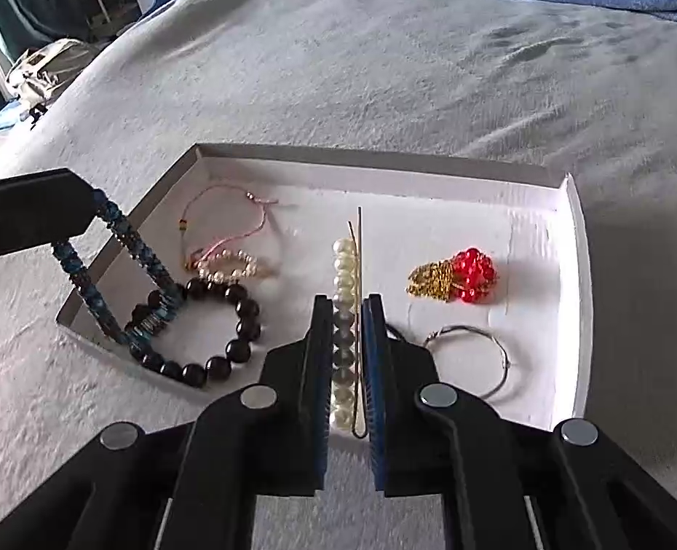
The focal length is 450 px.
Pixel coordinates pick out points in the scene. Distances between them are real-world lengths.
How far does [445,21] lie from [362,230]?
0.41m

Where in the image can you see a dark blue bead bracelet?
(129, 257)

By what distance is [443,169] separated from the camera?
291 millimetres

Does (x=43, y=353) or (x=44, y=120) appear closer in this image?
(x=43, y=353)

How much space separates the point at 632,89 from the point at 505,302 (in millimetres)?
324

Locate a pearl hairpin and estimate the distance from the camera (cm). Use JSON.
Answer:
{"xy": [344, 272], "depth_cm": 13.6}

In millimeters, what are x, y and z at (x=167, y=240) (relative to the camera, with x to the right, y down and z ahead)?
(-130, -23, 324)

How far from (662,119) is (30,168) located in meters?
0.69

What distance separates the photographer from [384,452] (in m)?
0.08

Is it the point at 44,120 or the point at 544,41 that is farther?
the point at 44,120

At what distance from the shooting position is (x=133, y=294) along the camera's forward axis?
0.966ft

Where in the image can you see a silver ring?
[477, 359]

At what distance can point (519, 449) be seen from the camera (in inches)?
2.86

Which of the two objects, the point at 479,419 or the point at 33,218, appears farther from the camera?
the point at 33,218

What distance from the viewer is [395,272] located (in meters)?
0.28

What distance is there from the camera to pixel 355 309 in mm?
127

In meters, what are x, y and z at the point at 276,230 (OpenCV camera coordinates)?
(-0.044, -0.031, 0.317)

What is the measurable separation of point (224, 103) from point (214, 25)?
0.901 ft

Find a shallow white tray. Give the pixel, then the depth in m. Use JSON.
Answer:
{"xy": [579, 235], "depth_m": 0.231}

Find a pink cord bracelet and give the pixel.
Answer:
(220, 206)

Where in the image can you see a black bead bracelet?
(246,314)

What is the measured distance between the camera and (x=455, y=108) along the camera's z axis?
388 millimetres

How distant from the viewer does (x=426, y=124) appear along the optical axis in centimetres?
38.1
